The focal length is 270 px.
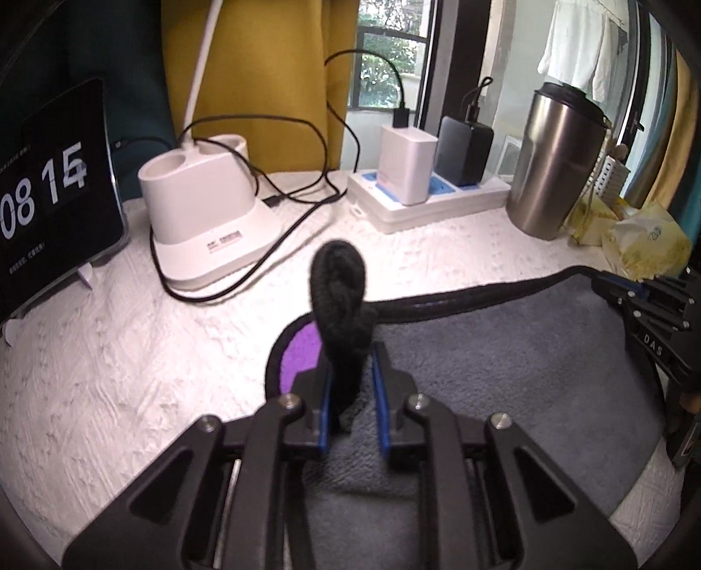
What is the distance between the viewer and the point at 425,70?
0.320 meters

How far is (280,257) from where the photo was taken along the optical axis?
0.191 m

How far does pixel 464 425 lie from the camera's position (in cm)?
7.0

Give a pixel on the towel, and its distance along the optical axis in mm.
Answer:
[504,373], 122 mm

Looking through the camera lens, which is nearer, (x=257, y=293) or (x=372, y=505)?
(x=372, y=505)

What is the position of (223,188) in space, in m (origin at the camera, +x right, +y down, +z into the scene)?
(-0.095, -0.072, 0.179)

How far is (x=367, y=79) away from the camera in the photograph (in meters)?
1.637

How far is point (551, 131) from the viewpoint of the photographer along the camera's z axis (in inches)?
6.52

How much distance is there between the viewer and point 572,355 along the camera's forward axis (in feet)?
0.424

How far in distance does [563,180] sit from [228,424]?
30.6cm

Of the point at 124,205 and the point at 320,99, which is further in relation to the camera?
the point at 124,205

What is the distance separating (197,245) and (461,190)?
24.0cm

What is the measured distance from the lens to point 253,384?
0.125m

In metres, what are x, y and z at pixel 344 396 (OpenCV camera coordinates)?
(-0.002, 0.042, 0.094)

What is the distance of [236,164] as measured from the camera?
0.577 feet

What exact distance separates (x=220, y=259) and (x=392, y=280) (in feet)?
0.396

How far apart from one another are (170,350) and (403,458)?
0.138m

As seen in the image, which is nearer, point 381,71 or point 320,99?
point 320,99
